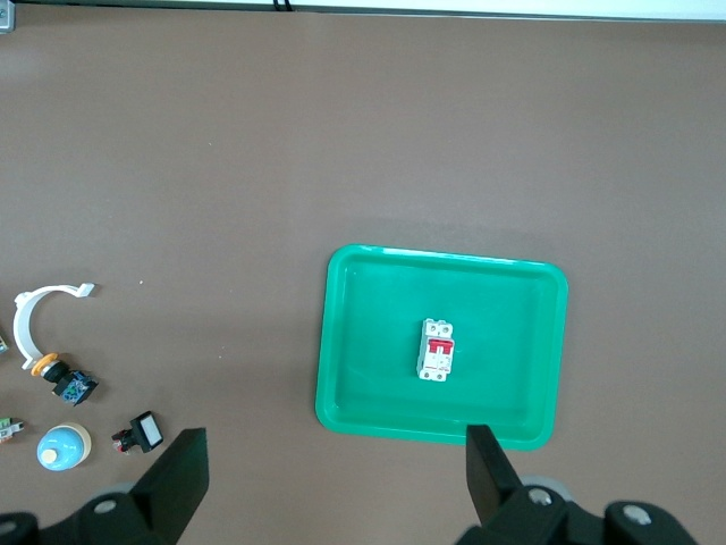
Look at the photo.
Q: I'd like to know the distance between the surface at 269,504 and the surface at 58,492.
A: 31.3 cm
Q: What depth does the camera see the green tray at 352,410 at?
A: 63.1 cm
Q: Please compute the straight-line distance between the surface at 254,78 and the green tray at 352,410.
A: 49.6 cm
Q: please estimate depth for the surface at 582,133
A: 62.2 cm
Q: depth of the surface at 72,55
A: 63.0 cm
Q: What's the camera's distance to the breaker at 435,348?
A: 56.7 cm
